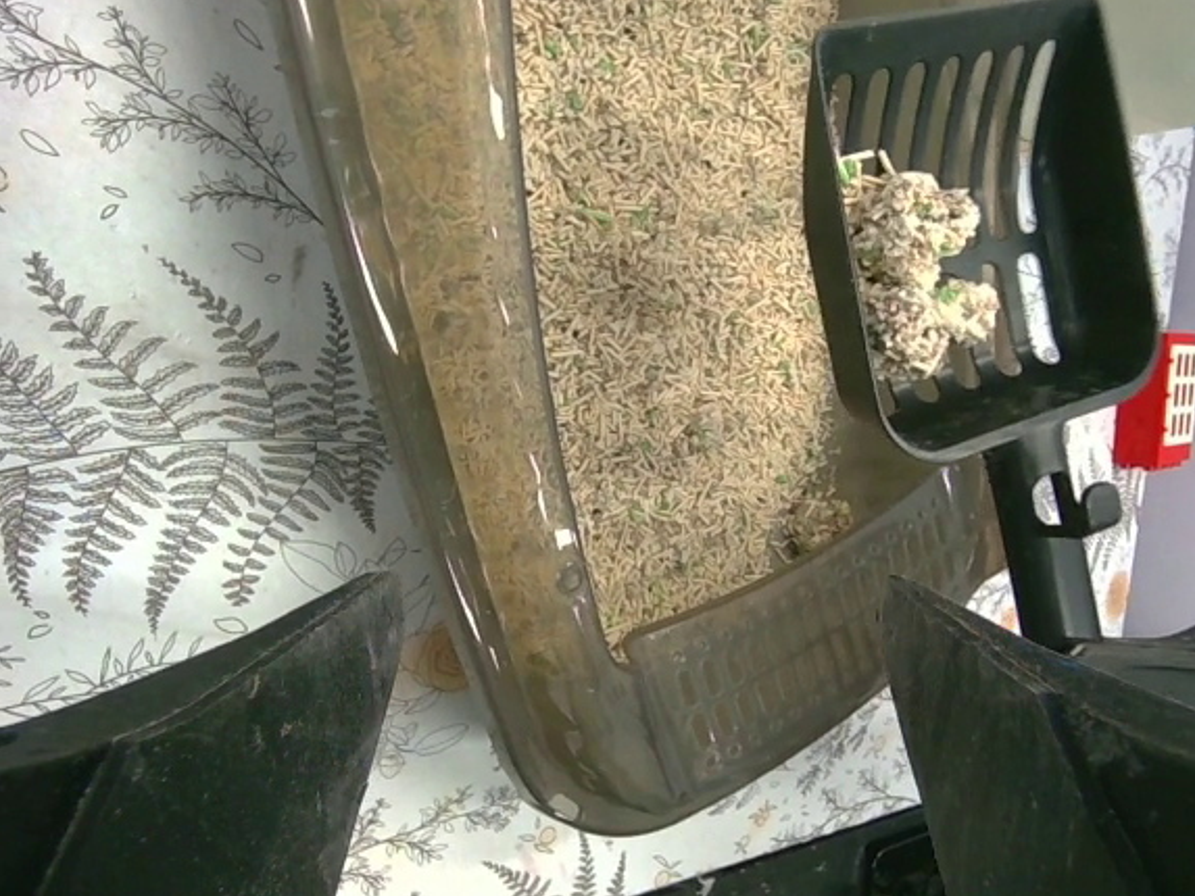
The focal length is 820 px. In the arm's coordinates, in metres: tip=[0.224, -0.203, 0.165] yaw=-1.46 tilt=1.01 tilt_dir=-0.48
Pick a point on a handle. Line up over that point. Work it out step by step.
Handle: at (1047, 555)
Spot straight below the gripper: (438, 546)
Offset right in the image ≈ 0.138 m
Offset up in the image ≈ -0.004 m
Image right, in the arm's axes = (cos(yaw), sin(yaw)) = (cos(-1.46), sin(-1.46)) = (0.111, -0.994)
Image up, in the arm's axes = (-sin(yaw), cos(yaw)) = (0.994, 0.111)
Move = offset right × image right + offset up × image up = 0.138 × (0.111, -0.994) + (-0.004) × (0.994, 0.111) = (0.011, -0.138) m
Goal = tip + move = (0.224, -0.203) + (0.011, -0.138) = (0.235, -0.341) m
Distance to move = √(0.011² + (-0.138)²) = 0.138 m
Lined up to begin with (within 0.02 m)? 0.138 ≥ 0.02, so no
